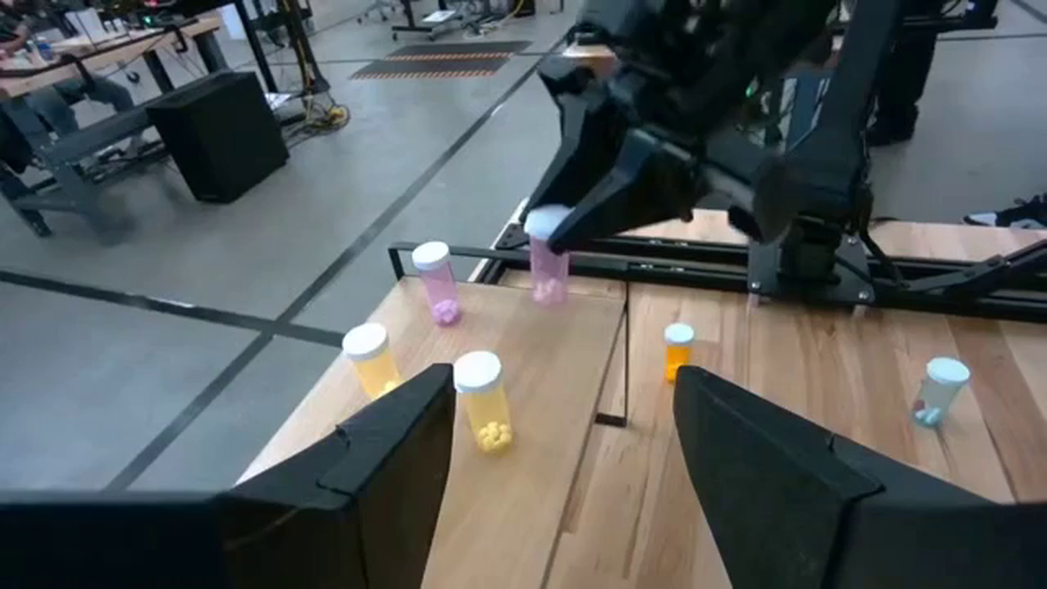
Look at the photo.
**If y increases upward from the bottom of the image, is the y of the pink bottle near (431, 256) minus the y of the yellow bottle near (478, 367) positive or negative?
(A) negative
(B) positive**
(B)

**To drag a selection box from the center of the yellow bottle near (478, 367) to the center of the pink bottle near (431, 256) in top-origin pixel coordinates, would the y displacement be positive or negative?
(A) positive
(B) negative**
(B)

**Does the white cap near (365, 342) lie within pixel columns 0 to width / 2?
(A) yes
(B) no**
(A)

